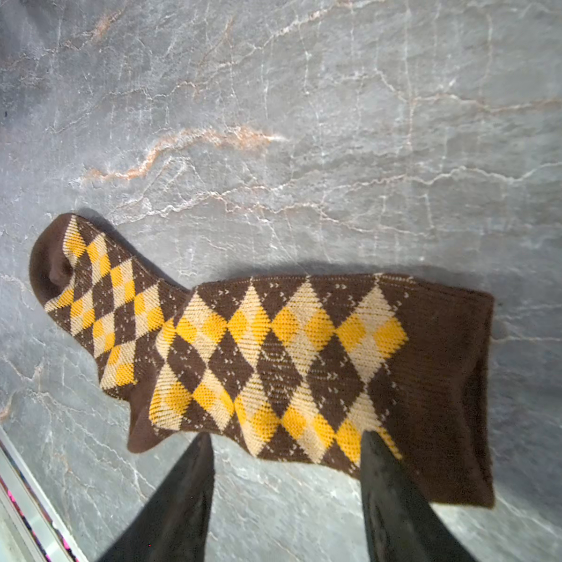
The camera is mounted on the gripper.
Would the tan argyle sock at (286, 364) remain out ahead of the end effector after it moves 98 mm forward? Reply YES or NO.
NO
